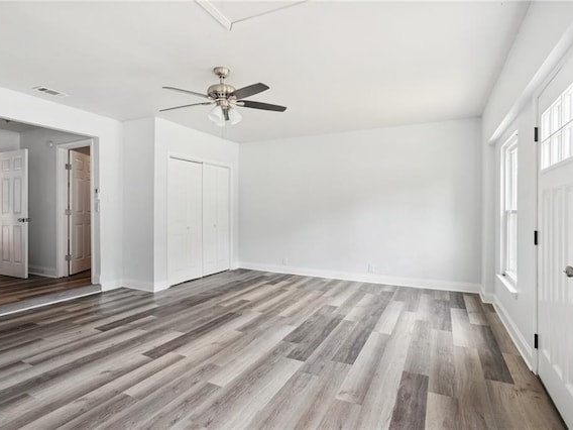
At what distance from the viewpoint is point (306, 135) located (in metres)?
5.71

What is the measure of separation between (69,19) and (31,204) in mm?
4859

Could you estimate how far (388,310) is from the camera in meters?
3.76

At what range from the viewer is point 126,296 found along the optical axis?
437 centimetres

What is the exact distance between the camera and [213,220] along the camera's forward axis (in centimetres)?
590

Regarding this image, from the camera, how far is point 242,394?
6.73 feet

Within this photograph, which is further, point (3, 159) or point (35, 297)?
point (3, 159)

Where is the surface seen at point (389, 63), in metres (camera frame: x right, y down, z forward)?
(0.98, -1.44, 2.87)

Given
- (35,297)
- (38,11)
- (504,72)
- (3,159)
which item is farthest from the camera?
(3,159)

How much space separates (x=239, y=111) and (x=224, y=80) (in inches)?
42.7

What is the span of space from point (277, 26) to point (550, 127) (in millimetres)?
2042

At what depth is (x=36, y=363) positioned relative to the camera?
246 centimetres

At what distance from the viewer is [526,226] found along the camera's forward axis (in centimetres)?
250

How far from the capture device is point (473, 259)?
454 centimetres

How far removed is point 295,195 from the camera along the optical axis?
19.3ft

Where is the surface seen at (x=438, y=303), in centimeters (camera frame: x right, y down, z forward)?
(202, 118, 403)

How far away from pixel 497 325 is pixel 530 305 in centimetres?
102

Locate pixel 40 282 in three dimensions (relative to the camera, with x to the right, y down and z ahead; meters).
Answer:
(-4.01, 1.10, 5.05)

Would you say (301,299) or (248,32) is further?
(301,299)

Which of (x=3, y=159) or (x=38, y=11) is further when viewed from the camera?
(x=3, y=159)

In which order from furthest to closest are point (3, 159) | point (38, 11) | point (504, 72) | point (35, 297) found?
1. point (3, 159)
2. point (35, 297)
3. point (504, 72)
4. point (38, 11)

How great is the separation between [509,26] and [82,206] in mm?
6731

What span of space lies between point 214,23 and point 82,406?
275 cm
